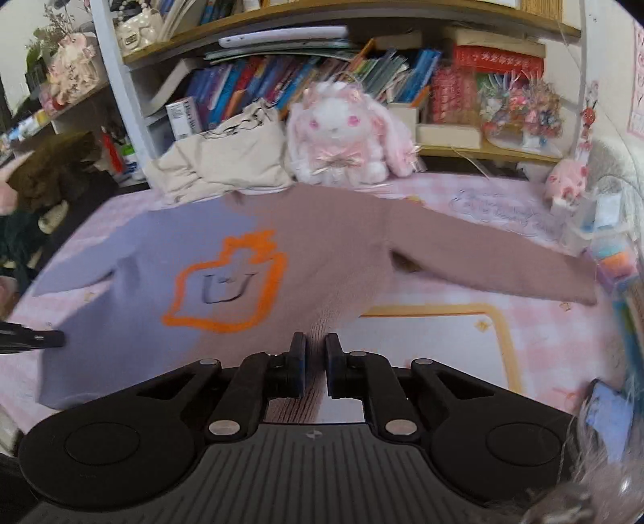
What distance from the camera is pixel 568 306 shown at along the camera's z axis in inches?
10.26

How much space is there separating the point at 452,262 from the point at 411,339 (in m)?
0.12

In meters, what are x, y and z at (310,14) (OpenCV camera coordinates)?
(-0.003, -0.465, 0.405)

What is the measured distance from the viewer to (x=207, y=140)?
570 mm

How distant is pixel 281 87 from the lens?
0.54 m

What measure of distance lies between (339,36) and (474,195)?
1.156ft

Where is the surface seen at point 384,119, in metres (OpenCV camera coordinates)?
(0.116, -0.239, 0.431)

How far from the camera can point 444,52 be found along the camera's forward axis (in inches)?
17.04

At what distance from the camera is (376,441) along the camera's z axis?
53 millimetres

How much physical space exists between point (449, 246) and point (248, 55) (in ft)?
1.78

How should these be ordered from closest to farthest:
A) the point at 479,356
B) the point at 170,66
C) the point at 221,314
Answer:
the point at 479,356
the point at 221,314
the point at 170,66

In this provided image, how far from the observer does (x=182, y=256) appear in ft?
1.35

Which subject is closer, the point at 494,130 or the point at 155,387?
the point at 155,387

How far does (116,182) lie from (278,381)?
929 mm

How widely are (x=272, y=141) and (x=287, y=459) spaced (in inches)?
22.12

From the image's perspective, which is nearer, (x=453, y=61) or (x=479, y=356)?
(x=479, y=356)

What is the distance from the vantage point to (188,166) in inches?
22.48

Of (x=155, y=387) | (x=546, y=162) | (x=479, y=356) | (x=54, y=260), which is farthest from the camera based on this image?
(x=54, y=260)

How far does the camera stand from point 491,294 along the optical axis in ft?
0.98

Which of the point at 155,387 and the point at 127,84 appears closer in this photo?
the point at 155,387

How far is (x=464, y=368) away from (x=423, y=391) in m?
0.21

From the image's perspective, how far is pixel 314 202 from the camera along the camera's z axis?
1.525 ft

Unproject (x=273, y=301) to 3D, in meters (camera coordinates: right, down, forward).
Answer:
(-0.041, 0.036, 0.325)
